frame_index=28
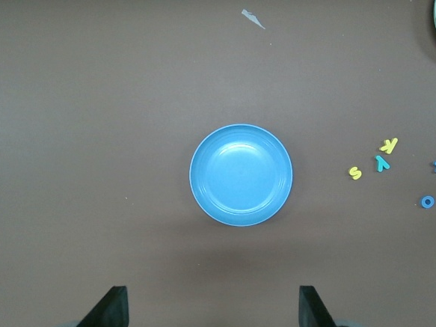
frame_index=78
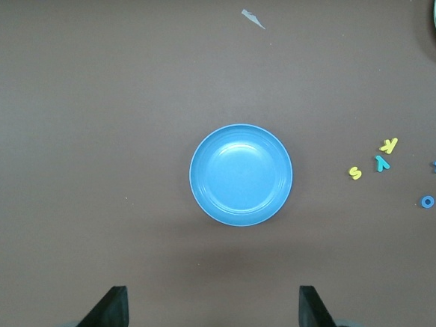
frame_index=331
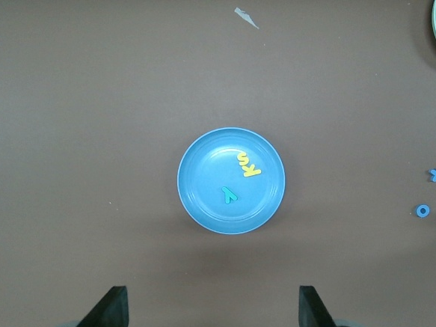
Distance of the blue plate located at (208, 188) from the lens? Approximately 543 mm.
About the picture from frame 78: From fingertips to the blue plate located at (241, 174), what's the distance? My estimate: 412 mm.
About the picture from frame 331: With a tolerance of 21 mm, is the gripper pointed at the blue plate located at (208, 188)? no
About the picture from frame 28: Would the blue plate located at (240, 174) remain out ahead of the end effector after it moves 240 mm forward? yes
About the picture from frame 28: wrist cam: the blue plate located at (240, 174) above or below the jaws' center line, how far Approximately 42 mm up.
